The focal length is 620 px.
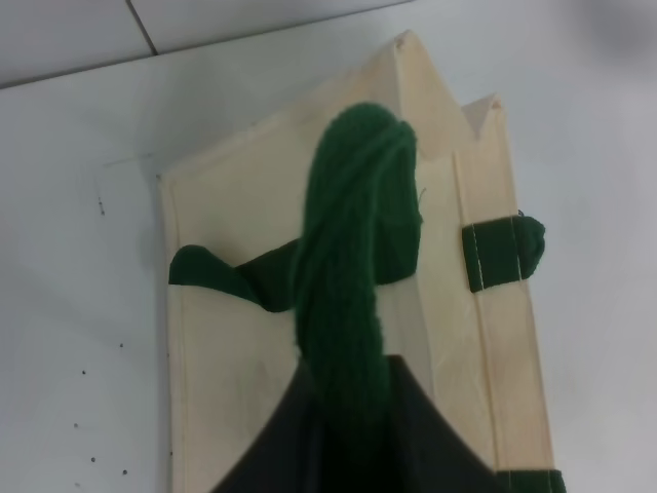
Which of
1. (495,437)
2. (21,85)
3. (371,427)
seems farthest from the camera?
(21,85)

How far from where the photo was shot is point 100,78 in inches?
19.07

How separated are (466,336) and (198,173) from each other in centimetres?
22.8

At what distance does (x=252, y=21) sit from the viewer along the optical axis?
475 mm

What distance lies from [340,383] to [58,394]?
16.33 inches

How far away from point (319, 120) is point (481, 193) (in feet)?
0.410

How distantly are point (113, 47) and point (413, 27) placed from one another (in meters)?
0.229

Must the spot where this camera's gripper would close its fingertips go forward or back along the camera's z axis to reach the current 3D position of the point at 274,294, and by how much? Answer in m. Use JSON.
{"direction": "forward", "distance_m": 0.294}

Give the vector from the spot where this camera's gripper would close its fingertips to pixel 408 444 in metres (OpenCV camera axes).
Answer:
(0.007, -0.003, -0.036)

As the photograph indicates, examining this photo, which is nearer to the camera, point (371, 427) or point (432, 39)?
point (371, 427)

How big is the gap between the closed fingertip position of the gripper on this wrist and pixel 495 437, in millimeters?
314

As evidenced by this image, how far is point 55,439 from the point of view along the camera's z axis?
441mm

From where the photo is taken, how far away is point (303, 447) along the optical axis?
0.088m

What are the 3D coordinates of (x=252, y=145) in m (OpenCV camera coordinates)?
(-0.060, -0.077, 0.457)

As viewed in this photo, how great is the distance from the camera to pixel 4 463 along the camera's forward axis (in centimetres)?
43.8

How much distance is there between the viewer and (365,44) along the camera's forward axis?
489mm

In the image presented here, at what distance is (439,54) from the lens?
48.7cm

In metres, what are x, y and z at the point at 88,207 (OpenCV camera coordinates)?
(-0.183, -0.032, 0.468)

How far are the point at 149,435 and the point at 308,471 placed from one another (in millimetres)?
394

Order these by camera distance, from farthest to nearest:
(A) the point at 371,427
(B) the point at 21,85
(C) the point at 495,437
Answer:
(B) the point at 21,85 → (C) the point at 495,437 → (A) the point at 371,427

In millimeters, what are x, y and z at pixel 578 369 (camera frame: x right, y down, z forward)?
(172, 84, 443)

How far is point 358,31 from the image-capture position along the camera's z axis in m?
0.490

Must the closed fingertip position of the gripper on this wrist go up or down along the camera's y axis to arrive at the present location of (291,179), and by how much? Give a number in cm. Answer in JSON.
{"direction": "up", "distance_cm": 8.0}

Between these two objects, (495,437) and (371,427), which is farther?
(495,437)

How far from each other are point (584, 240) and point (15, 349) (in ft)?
1.376

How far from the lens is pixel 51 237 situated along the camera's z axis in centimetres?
46.5
